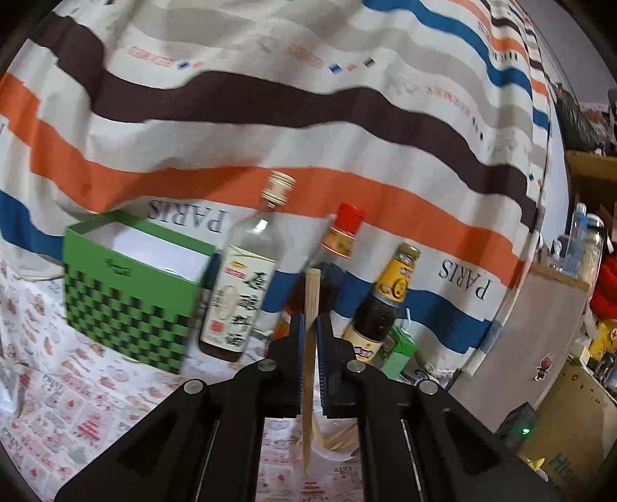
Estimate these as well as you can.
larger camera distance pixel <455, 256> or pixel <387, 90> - Pixel <455, 256>
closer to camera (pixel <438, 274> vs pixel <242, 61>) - Pixel <242, 61>
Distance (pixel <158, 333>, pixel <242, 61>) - 30.5 cm
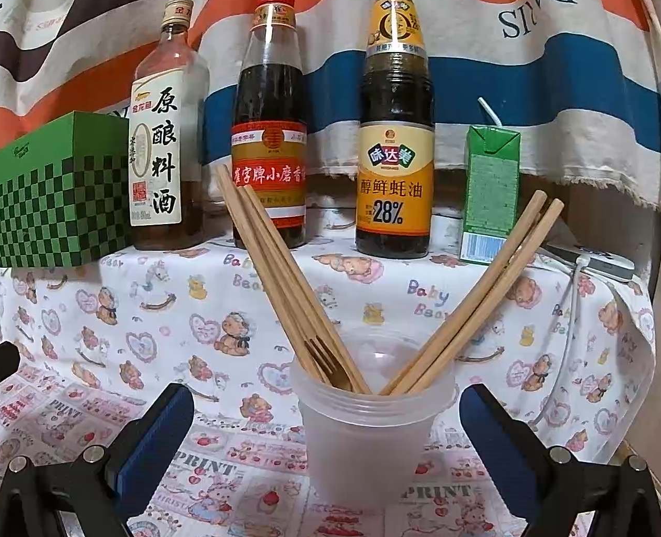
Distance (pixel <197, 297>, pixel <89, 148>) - 16.4 cm
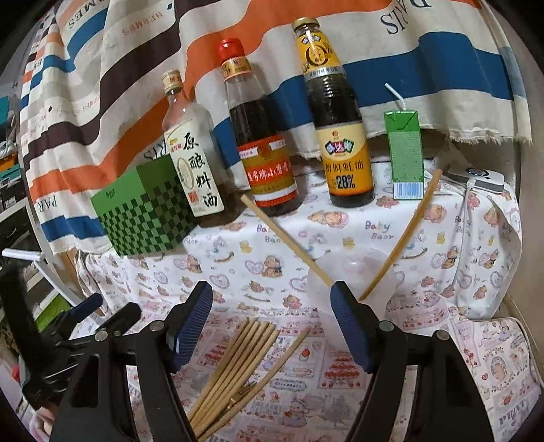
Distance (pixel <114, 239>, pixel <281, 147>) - 33.7 cm
